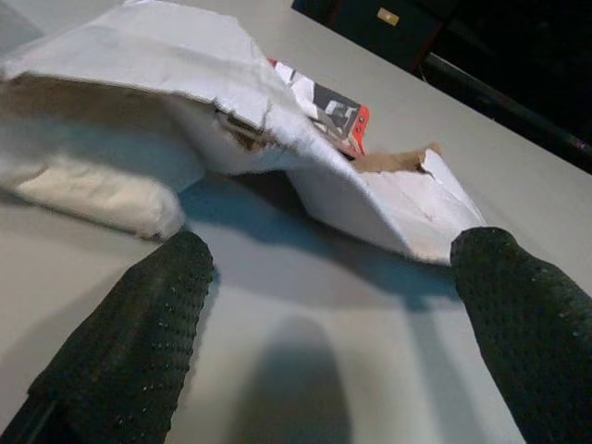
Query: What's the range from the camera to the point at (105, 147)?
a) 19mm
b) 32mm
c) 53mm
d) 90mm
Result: d
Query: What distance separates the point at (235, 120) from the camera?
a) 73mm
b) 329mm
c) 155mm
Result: a
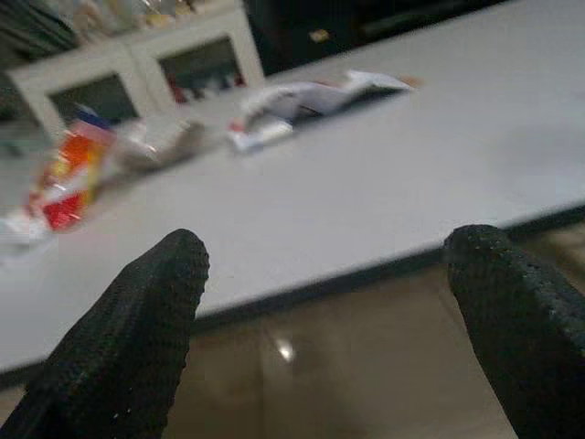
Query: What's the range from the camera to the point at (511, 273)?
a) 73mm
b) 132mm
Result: a
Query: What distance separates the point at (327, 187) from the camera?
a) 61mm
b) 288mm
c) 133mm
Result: b
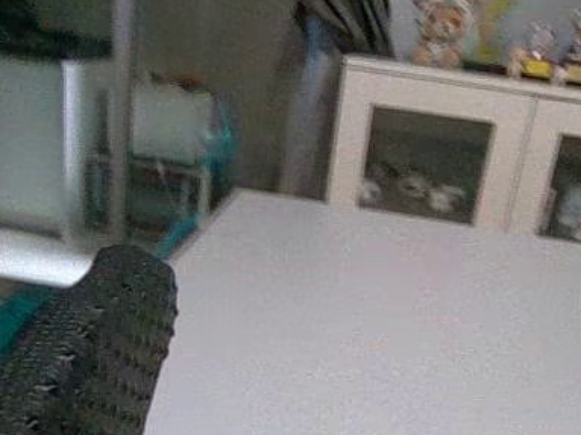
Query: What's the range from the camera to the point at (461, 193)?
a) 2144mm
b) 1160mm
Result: b
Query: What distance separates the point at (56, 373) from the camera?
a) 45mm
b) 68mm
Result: b
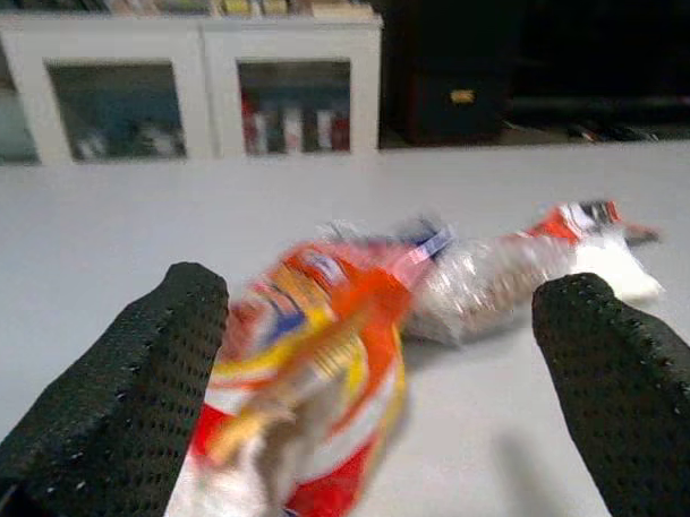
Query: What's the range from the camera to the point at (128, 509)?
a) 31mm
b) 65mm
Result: b
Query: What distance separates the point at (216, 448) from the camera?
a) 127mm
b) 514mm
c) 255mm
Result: a
